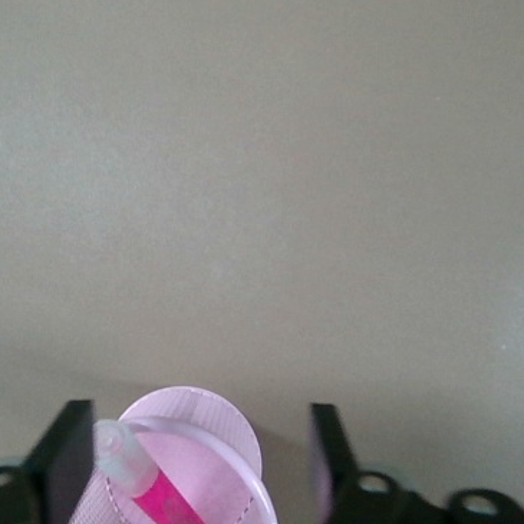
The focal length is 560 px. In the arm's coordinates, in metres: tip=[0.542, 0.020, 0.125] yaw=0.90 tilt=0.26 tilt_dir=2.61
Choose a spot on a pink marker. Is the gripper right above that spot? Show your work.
Pink marker: pixel (121, 457)
Going straight down, the gripper lands at: (209, 435)
Offset right in the image: about -0.027 m
Offset up in the image: about -0.005 m
Image right, in the arm's axes = (cos(yaw), sin(yaw)) = (cos(0.90), sin(0.90)) = (0.622, 0.783)
Image up, in the arm's axes = (-sin(yaw), cos(yaw)) = (-0.783, 0.622)
Move = offset right * image right + offset up * image up = -0.027 * (0.622, 0.783) + (-0.005) * (-0.783, 0.622) = (-0.013, -0.024) m
New position = tip + move = (0.542, 0.020) + (-0.013, -0.024) = (0.529, -0.004) m
Length of the move = sqrt((-0.013)^2 + (-0.024)^2) = 0.027 m
Lined up (within 0.02 m)? 0.027 >= 0.02, so no
